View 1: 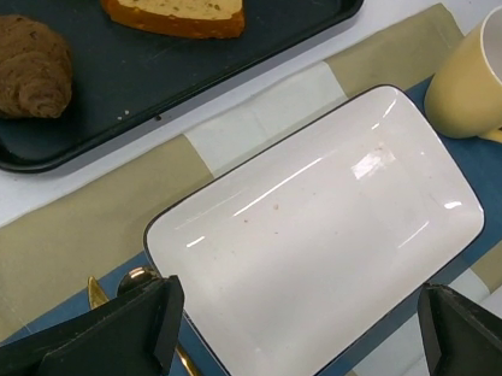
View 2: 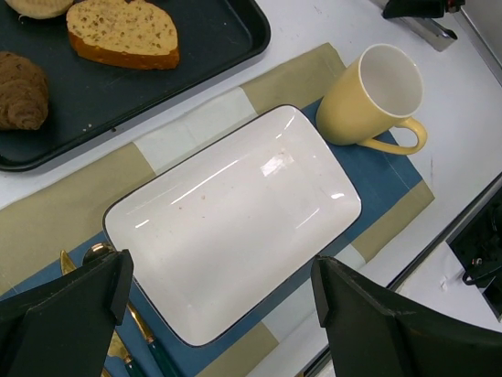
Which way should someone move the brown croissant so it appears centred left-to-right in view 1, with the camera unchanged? right
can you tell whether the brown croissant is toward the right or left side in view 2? left
